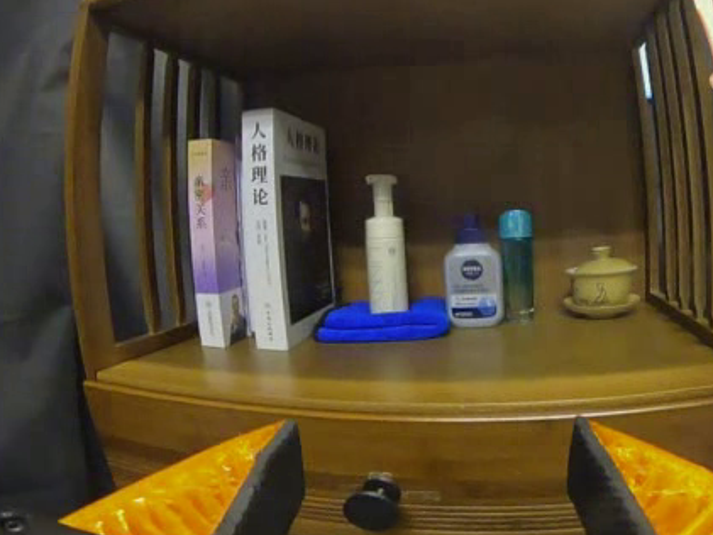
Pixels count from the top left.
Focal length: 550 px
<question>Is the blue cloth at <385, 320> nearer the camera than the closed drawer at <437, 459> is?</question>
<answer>nope</answer>
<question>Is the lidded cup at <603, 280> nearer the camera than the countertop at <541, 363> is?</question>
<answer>nope</answer>
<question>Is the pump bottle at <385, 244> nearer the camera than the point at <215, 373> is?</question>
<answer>nope</answer>
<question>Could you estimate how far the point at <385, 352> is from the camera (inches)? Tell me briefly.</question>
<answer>Along the camera's viewing axis, the point at <385, 352> is 20.3in out.</answer>
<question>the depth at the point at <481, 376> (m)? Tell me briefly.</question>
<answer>The point at <481, 376> sits 0.425m from the camera.</answer>
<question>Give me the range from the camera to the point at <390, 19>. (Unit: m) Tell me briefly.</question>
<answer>The distance from the camera to the point at <390, 19> is 0.515m.</answer>
